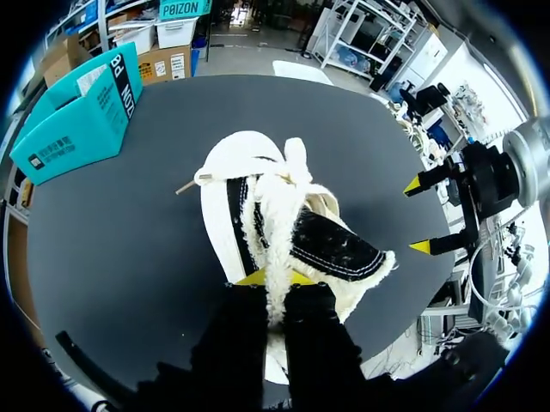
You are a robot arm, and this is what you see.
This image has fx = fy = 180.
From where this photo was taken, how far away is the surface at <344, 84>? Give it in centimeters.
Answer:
Approximately 221.7 cm.
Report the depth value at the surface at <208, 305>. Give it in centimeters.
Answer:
I'd estimate 18.9 cm.
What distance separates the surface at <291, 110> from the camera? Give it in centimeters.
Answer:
Roughly 37.1 cm.
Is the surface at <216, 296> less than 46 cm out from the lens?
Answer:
Yes
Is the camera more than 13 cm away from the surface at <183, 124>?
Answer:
Yes
